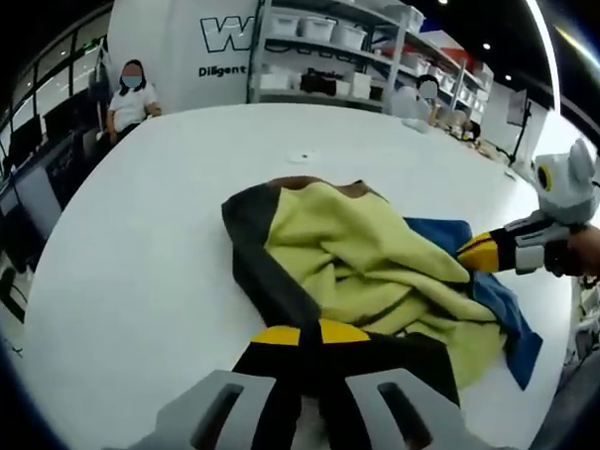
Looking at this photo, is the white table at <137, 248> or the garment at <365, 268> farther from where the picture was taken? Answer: white table
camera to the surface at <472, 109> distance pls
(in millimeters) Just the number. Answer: 2702
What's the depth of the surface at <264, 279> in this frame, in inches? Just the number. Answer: 5.2
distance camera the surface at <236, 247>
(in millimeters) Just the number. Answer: 153
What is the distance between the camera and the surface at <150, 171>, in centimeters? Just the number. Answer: 29.4
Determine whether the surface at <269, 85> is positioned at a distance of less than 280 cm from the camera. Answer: yes
